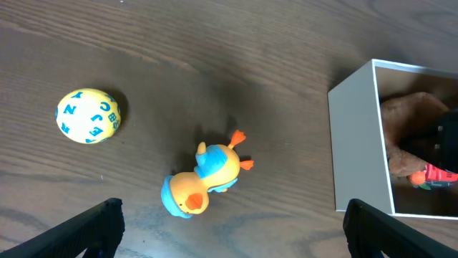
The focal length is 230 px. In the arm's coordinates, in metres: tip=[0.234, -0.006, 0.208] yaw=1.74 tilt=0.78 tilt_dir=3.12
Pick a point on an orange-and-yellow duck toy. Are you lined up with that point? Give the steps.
Orange-and-yellow duck toy: pixel (187, 187)
Going straight down, the gripper lands at: (201, 206)
Offset right in the picture: about -0.018 m
Offset up in the picture: about 0.020 m
Picture right, in the arm's axes = (cos(yaw), sin(yaw)) = (cos(1.74), sin(1.74)) = (-0.168, 0.986)
Picture up, in the arm's axes = (-sin(yaw), cos(yaw)) = (-0.986, -0.168)
Move = offset right * picture right + offset up * picture up = -0.018 * (-0.168, 0.986) + 0.020 * (-0.986, -0.168) = (-0.017, -0.021) m
Goal = tip + move = (0.234, -0.006) + (-0.017, -0.021) = (0.217, -0.027) m
Distance to move = sqrt((-0.017)^2 + (-0.021)^2) = 0.027 m
Lined up (within 0.02 m)? 0.027 >= 0.02, so no
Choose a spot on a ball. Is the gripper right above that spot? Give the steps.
Ball: pixel (88, 117)
Going straight down, the gripper lands at: (201, 206)
Offset right in the picture: about -0.128 m
Offset up in the picture: about 0.091 m
Picture right, in the arm's axes = (cos(yaw), sin(yaw)) = (cos(1.74), sin(1.74)) = (-0.168, 0.986)
Picture up, in the arm's axes = (-sin(yaw), cos(yaw)) = (-0.986, -0.168)
Move = offset right * picture right + offset up * picture up = -0.128 * (-0.168, 0.986) + 0.091 * (-0.986, -0.168) = (-0.068, -0.141) m
Goal = tip + move = (0.234, -0.006) + (-0.068, -0.141) = (0.166, -0.147) m
Distance to move = sqrt((-0.068)^2 + (-0.141)^2) = 0.157 m
Lined up (within 0.02 m)? 0.157 >= 0.02, so no
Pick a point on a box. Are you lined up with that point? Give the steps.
Box: pixel (385, 79)
Going straight down, the gripper lands at: (201, 206)
Offset right in the picture: about 0.247 m
Offset up in the picture: about 0.171 m
Picture right, in the arm's axes = (cos(yaw), sin(yaw)) = (cos(1.74), sin(1.74)) = (-0.168, 0.986)
Picture up, in the arm's axes = (-sin(yaw), cos(yaw)) = (-0.986, -0.168)
Move = offset right * picture right + offset up * picture up = 0.247 * (-0.168, 0.986) + 0.171 * (-0.986, -0.168) = (-0.210, 0.215) m
Goal = tip + move = (0.234, -0.006) + (-0.210, 0.215) = (0.024, 0.209) m
Distance to move = sqrt((-0.210)^2 + 0.215^2) = 0.301 m
Lined up (within 0.02 m)? 0.301 >= 0.02, so no
